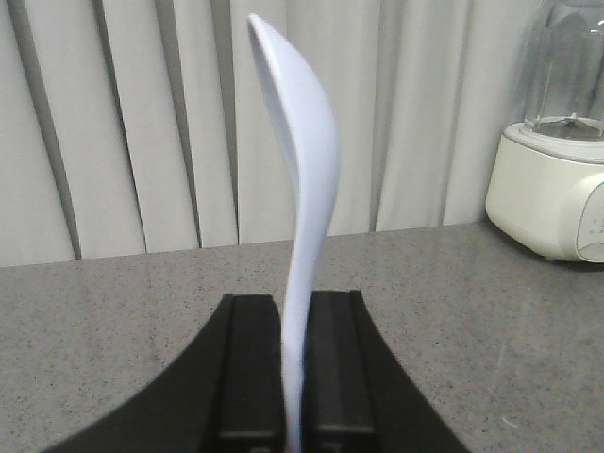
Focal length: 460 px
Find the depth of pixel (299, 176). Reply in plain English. The z-distance from the camera to pixel (299, 176) is 10.5 centimeters.
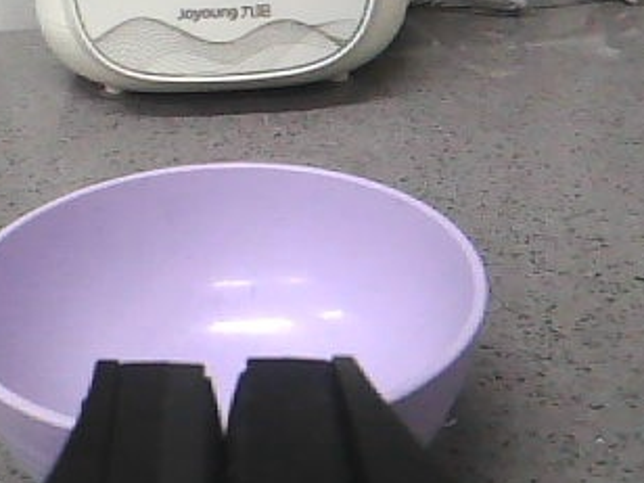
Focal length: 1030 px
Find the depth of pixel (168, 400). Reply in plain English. The z-distance from the camera to pixel (168, 400) is 10.1 centimeters.
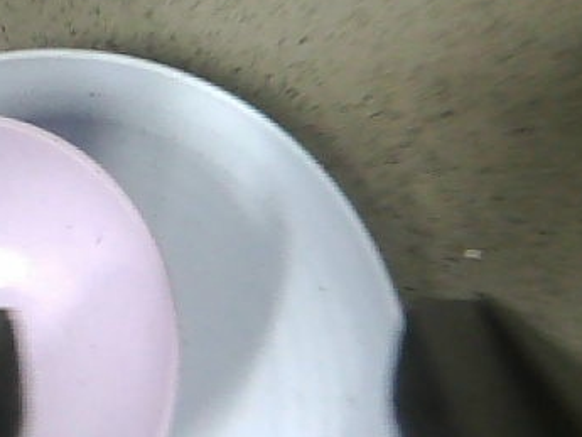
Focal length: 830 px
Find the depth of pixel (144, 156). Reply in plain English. The z-distance from the camera to pixel (144, 156) is 26.2 centimeters.
